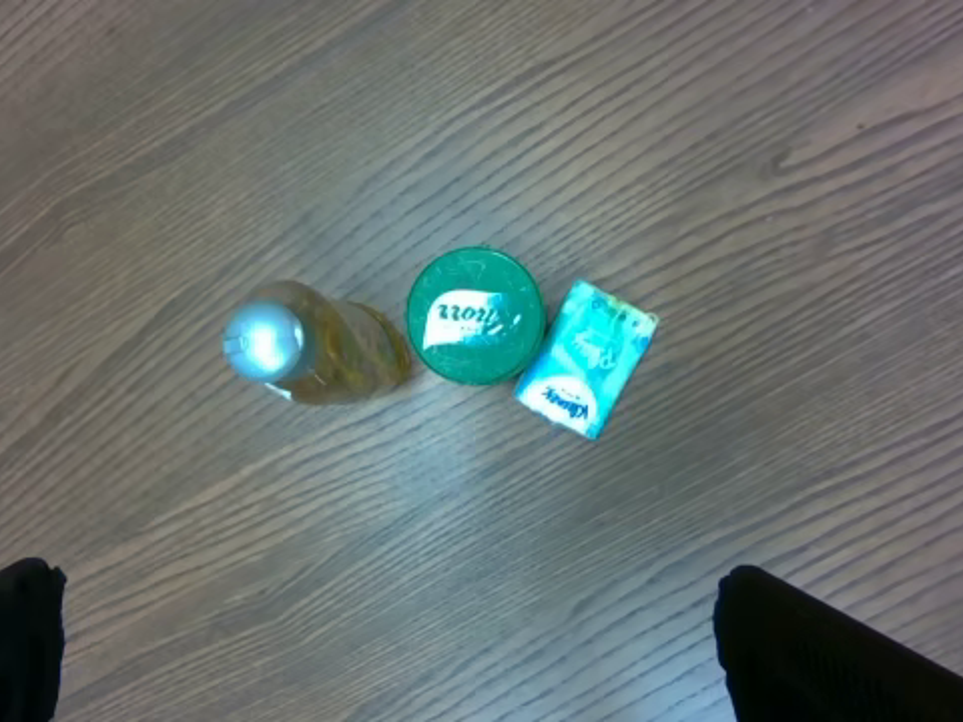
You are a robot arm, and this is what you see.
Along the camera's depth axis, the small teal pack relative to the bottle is farther.
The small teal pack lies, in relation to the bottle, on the right side of it in the image.
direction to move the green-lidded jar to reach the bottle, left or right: left
